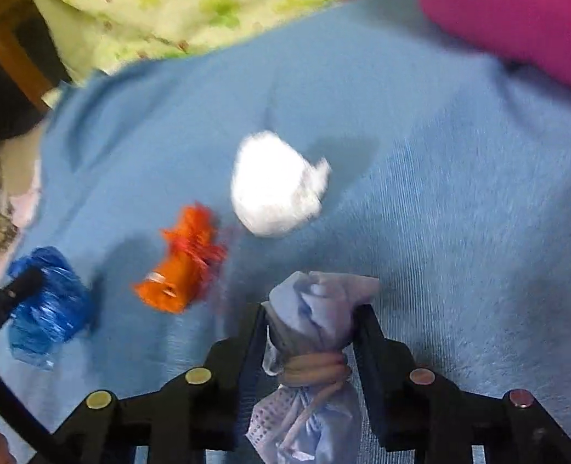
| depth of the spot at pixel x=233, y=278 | 19.7 cm |
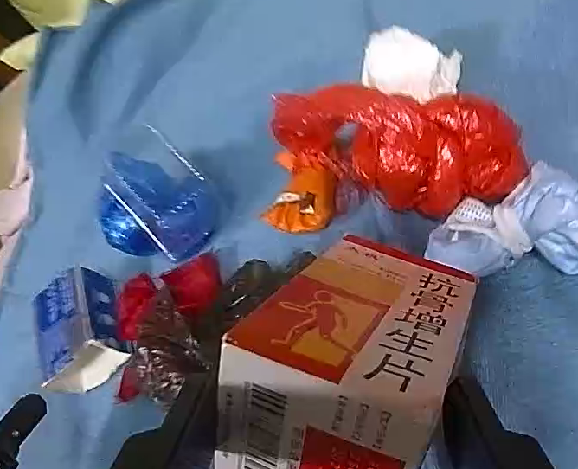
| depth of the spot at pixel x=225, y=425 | 11.5 cm |
